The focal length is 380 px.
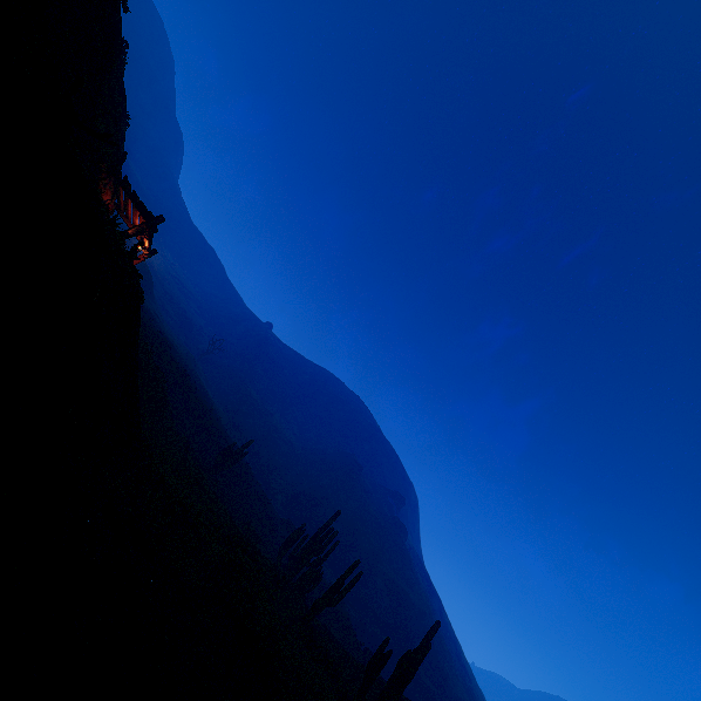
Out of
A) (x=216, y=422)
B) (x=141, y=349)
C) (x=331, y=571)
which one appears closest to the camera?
(x=141, y=349)

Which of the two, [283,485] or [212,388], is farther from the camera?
[212,388]

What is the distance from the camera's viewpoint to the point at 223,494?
2756 cm

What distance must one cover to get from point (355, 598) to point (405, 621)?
7.52 meters

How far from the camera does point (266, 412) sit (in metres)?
72.3

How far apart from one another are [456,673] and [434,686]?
16549 mm

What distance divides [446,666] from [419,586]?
11418mm

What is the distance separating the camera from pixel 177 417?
103 ft

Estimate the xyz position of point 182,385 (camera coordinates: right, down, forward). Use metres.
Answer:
(-15.41, 3.21, 34.08)

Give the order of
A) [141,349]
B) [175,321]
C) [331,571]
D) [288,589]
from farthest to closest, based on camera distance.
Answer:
1. [175,321]
2. [331,571]
3. [288,589]
4. [141,349]

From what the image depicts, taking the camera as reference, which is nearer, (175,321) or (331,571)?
(331,571)

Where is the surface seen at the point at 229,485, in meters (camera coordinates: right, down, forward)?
(-11.31, 12.67, 34.70)

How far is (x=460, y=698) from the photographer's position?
49139 millimetres

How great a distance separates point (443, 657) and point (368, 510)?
74.4 ft

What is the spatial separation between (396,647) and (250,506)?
26995 millimetres

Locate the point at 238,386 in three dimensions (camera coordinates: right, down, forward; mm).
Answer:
(-21311, 6896, 70997)

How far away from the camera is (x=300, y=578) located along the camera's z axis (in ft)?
72.9

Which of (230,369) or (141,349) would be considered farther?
(230,369)

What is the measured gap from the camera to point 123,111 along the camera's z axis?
1646 cm

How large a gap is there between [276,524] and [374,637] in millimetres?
19182

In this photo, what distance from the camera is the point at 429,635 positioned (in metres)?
13.3

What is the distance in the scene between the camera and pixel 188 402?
112 feet

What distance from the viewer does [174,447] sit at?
21456 millimetres
